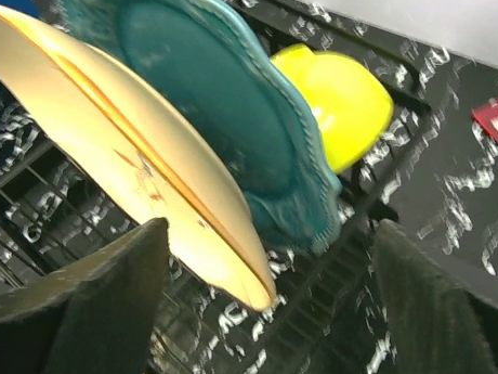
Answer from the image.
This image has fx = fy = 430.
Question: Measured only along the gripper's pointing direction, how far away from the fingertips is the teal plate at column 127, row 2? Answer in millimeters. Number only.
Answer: 121

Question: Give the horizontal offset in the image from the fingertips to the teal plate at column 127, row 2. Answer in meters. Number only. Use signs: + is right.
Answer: -0.071

